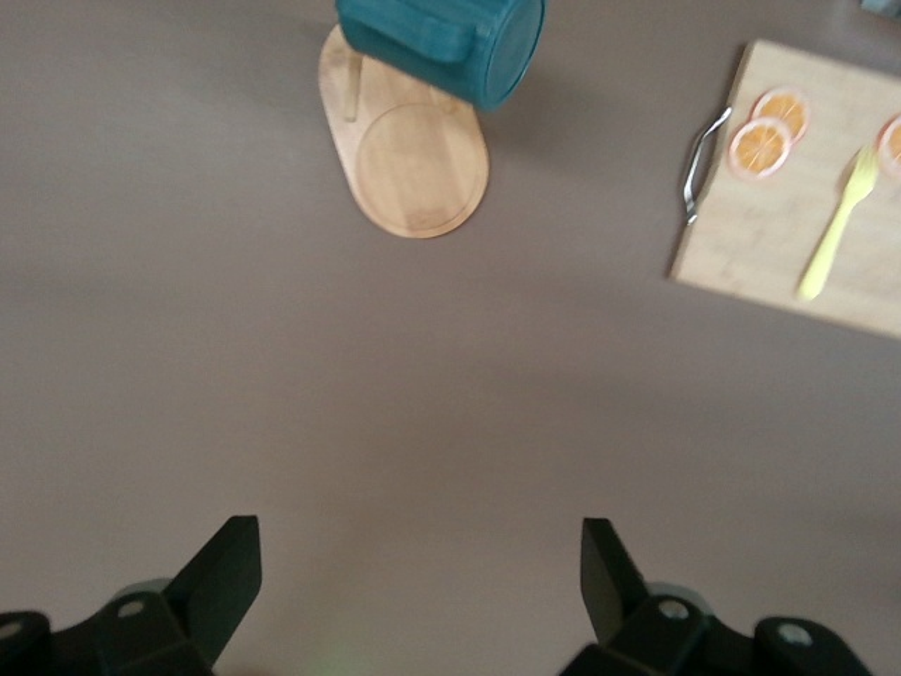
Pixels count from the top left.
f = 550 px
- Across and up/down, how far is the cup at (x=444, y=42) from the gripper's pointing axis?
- Right by 0.4 cm, up by 22.0 cm.
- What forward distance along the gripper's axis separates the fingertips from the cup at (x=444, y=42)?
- 16.3 cm.
